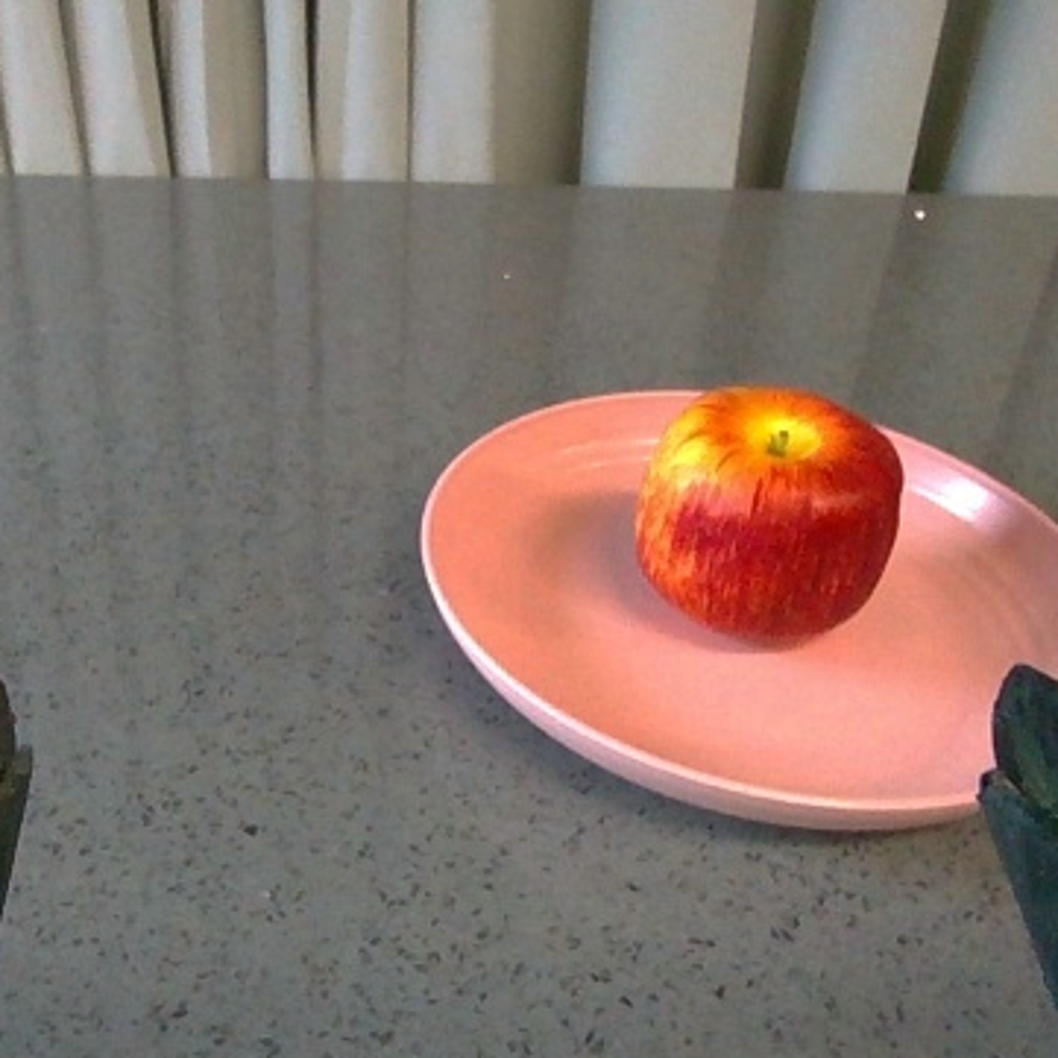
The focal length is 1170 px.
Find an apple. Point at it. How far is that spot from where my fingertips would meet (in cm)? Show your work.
Where the fingertips would meet: at (479, 685), depth ≈ 10.2 cm
Apple: at (766, 514), depth ≈ 30.1 cm
Ahead = object depth − fingertip depth = 30.1 − 10.2 = 19.9 cm
Right of the fingertips ≈ 9.1 cm
Down from the fingertips ≈ -0.2 cm
Total distance = √(ahead² + right² + down²) = √(19.9² + 9.1² + (-0.2)²) = 21.9 cm
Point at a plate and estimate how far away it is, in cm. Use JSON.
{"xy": [819, 731], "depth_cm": 31.0}
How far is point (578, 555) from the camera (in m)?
0.38
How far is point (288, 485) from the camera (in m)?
0.42
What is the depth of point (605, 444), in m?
0.41
